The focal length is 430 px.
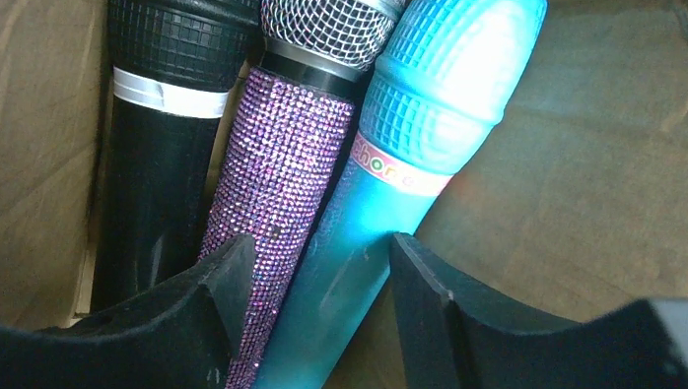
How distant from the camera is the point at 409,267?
0.113 m

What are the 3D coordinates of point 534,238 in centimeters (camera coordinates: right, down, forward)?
(5.5, 1.3, 12.5)

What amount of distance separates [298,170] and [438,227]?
5.4 cm

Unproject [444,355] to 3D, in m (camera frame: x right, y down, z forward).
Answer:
(0.019, 0.030, 0.082)

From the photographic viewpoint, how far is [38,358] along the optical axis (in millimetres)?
42

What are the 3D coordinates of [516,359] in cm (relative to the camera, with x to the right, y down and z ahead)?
(2.1, 2.0, 5.2)

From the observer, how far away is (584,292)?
0.112 m

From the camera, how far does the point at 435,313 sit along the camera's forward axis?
3.44 inches

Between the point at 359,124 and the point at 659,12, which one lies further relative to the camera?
the point at 359,124

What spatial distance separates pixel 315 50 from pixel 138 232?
0.262 feet

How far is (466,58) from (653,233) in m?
0.064

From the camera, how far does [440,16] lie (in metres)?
0.124

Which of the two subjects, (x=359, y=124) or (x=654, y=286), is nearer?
(x=654, y=286)

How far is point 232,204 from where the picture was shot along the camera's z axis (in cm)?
14.3

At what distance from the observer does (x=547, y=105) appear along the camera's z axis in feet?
0.417

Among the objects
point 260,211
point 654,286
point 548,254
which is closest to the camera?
point 654,286

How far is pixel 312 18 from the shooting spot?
120mm

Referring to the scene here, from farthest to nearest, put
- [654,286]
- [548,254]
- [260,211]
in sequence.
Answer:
[260,211], [548,254], [654,286]

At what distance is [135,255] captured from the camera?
0.136 m

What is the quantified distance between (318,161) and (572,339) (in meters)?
0.105

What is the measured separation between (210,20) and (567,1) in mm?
103

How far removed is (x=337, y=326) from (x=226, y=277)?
66mm
